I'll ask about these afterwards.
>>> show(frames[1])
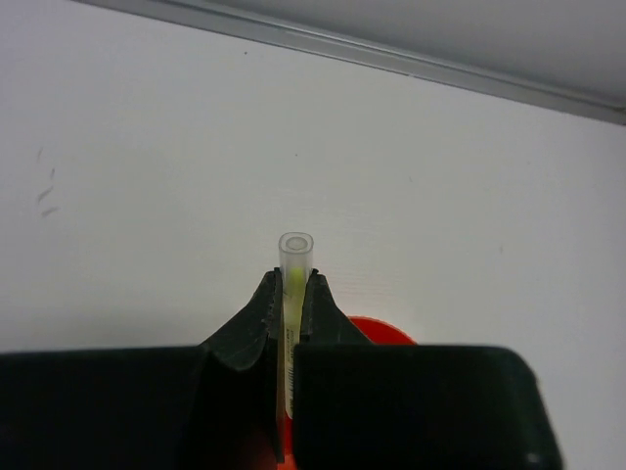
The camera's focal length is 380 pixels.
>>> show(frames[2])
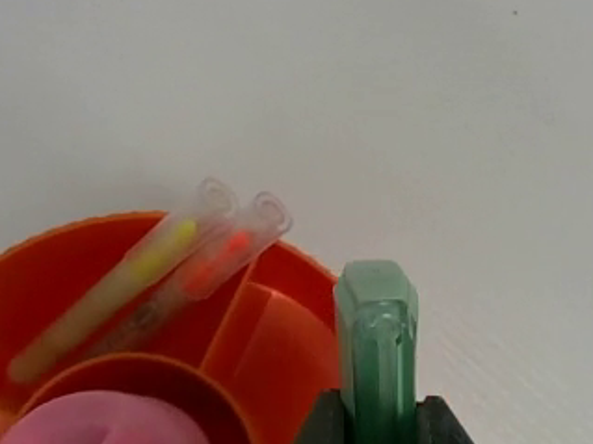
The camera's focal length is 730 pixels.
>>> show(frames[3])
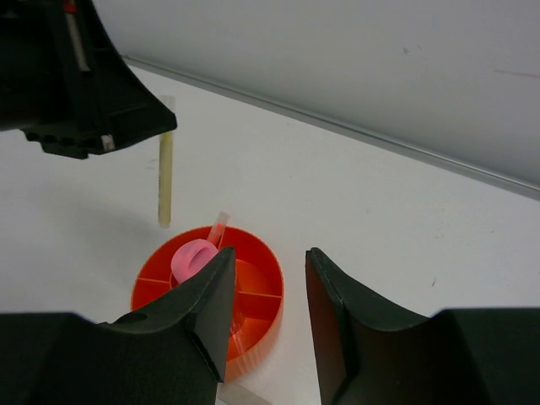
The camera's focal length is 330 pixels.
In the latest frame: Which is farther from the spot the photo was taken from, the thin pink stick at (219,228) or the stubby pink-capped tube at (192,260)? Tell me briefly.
That's the thin pink stick.
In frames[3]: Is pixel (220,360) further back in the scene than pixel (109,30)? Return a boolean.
false
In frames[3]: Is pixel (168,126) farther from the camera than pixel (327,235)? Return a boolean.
false
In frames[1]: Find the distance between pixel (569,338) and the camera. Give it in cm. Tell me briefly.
Roughly 43.4 centimetres.
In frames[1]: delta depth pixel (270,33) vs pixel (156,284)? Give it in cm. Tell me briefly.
It's 13.1 centimetres deeper.
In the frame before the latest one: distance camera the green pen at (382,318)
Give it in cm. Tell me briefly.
Estimated at 12.1 centimetres.
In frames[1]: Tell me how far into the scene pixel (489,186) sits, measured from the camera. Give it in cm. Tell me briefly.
I'd estimate 46.7 centimetres.
